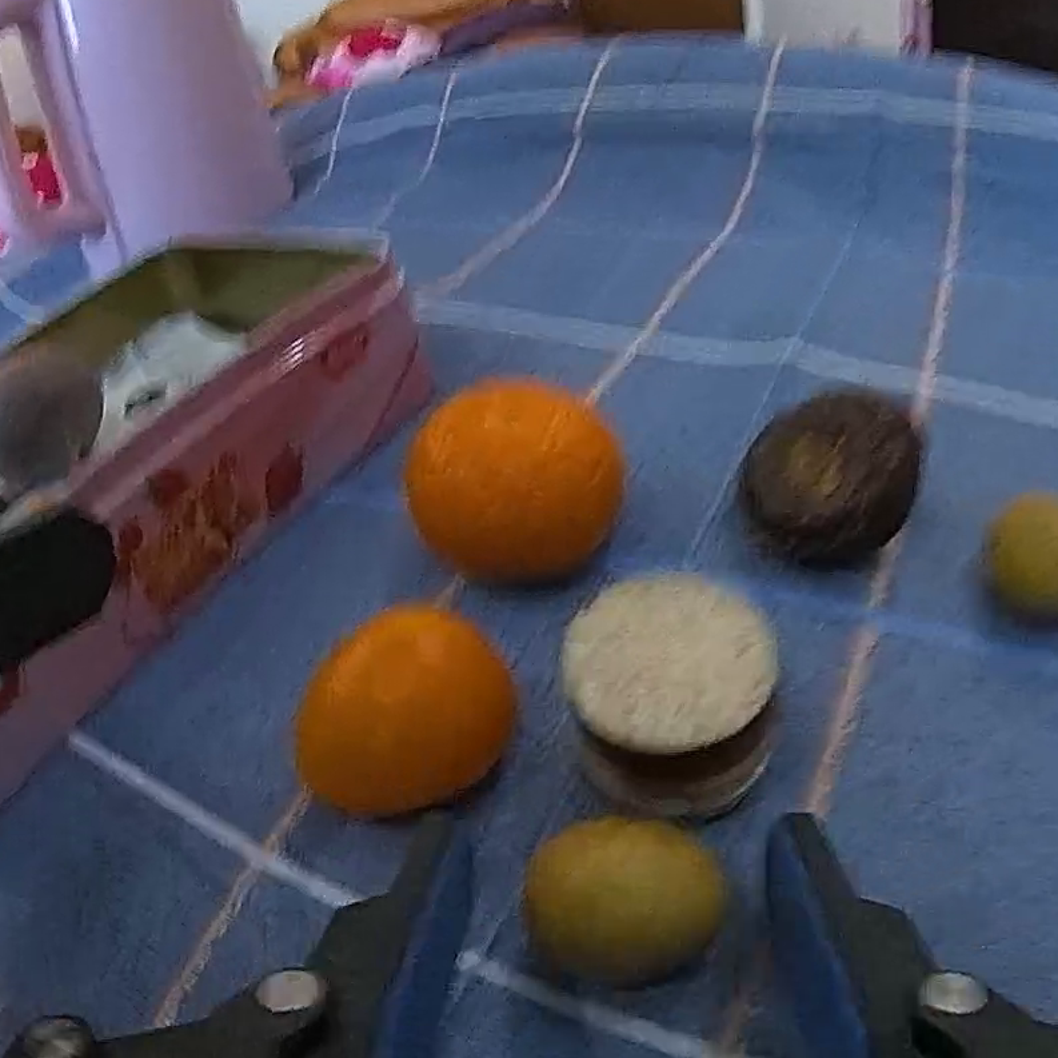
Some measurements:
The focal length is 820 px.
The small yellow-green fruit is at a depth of 10.8 cm.
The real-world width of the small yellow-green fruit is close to 2.9 cm.
